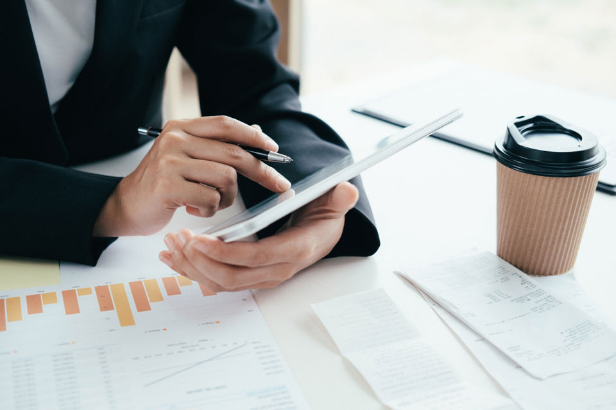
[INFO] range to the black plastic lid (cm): 68.2
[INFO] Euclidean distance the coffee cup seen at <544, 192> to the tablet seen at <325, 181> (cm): 18.1
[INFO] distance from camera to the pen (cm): 70.4
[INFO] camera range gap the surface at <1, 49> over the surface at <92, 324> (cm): 11.3
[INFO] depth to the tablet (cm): 62.8
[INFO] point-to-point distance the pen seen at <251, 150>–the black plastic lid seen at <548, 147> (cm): 23.3
